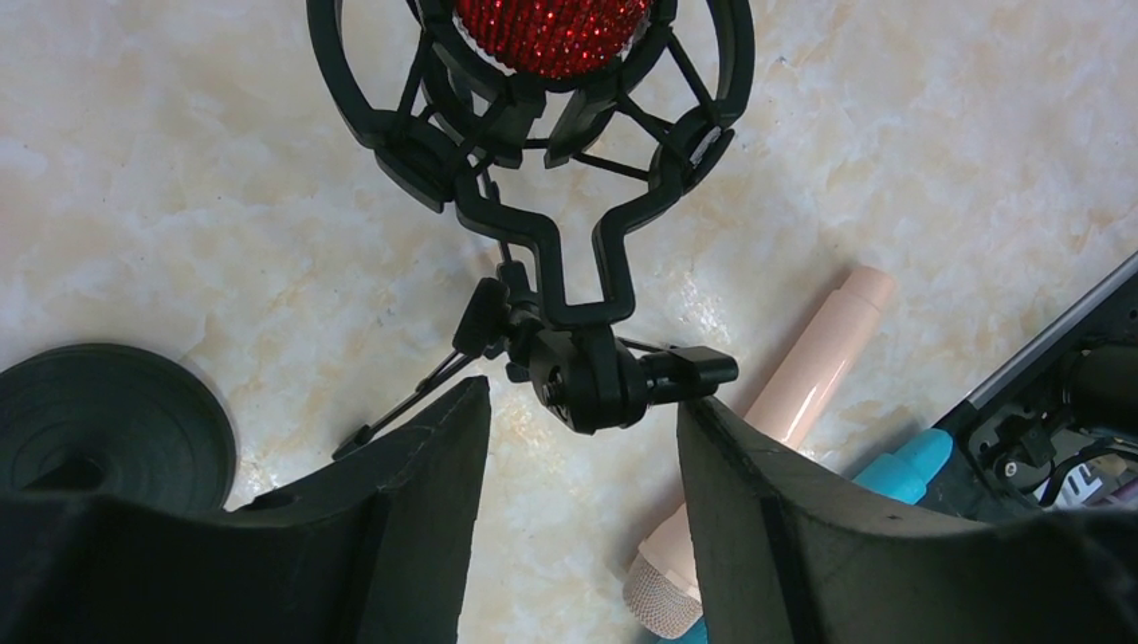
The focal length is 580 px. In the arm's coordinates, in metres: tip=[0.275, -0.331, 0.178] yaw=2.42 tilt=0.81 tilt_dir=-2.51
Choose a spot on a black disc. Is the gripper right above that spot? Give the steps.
Black disc: pixel (108, 409)
Where the gripper would land: (578, 397)
Offset right in the image ≈ -0.183 m
Offset up in the image ≈ -0.029 m
Image right, in the arm's axes = (cos(yaw), sin(yaw)) = (cos(2.42), sin(2.42)) = (-0.751, 0.661)
Image up, in the arm's axes = (-sin(yaw), cos(yaw)) = (-0.661, -0.751)
Move = offset right × image right + offset up × image up = -0.183 × (-0.751, 0.661) + (-0.029) × (-0.661, -0.751) = (0.157, -0.099) m
Target = tip + move = (0.275, -0.331) + (0.157, -0.099) = (0.432, -0.430) m
Distance to move = √(0.157² + (-0.099)²) = 0.186 m
Lined up (within 0.02 m)? 0.186 ≥ 0.02, so no
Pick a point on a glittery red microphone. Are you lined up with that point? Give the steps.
Glittery red microphone: pixel (554, 39)
Where the gripper would land: (578, 397)
Offset right in the image ≈ -0.013 m
Offset up in the image ≈ 0.072 m
Image right, in the arm's axes = (cos(yaw), sin(yaw)) = (cos(2.42), sin(2.42)) = (-0.751, 0.661)
Image up, in the arm's axes = (-sin(yaw), cos(yaw)) = (-0.661, -0.751)
Move = offset right × image right + offset up × image up = -0.013 × (-0.751, 0.661) + 0.072 × (-0.661, -0.751) = (-0.038, -0.063) m
Target = tip + move = (0.275, -0.331) + (-0.038, -0.063) = (0.237, -0.394) m
Distance to move = √((-0.038)² + (-0.063)²) = 0.074 m
Lined up (within 0.02 m)? 0.074 ≥ 0.02, so no
